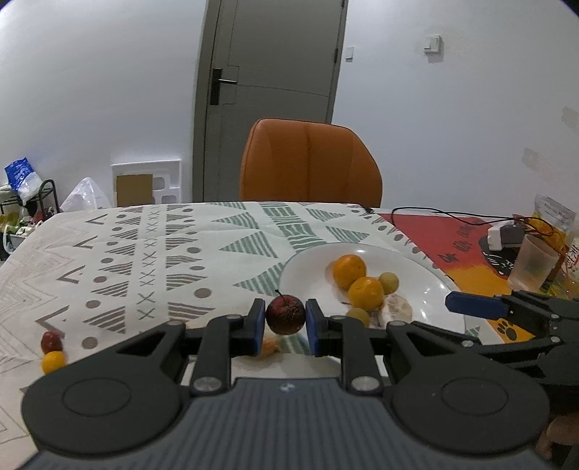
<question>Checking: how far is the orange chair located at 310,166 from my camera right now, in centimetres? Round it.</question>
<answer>Estimated at 81 centimetres.</answer>
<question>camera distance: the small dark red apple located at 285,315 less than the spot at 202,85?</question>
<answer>yep</answer>
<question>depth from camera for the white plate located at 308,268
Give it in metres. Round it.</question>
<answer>The white plate located at 308,268 sits about 0.30 metres away.</answer>
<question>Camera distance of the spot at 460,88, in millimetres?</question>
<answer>About 723 millimetres from the camera.</answer>
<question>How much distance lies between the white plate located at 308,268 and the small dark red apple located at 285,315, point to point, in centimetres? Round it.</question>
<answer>approx 17 centimetres</answer>
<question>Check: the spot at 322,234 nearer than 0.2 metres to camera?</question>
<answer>nope</answer>
